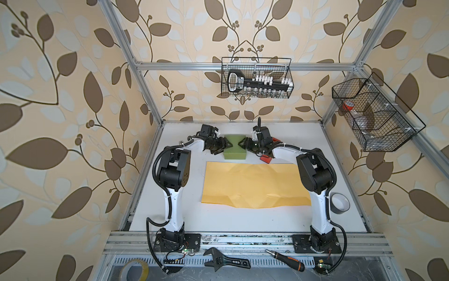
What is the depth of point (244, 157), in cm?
103.5
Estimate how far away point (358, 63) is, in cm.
90.0
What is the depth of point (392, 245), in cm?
75.2
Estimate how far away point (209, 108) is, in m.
1.19
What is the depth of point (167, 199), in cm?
60.0
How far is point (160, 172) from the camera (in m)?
0.57
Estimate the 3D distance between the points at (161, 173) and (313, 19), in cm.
91.1
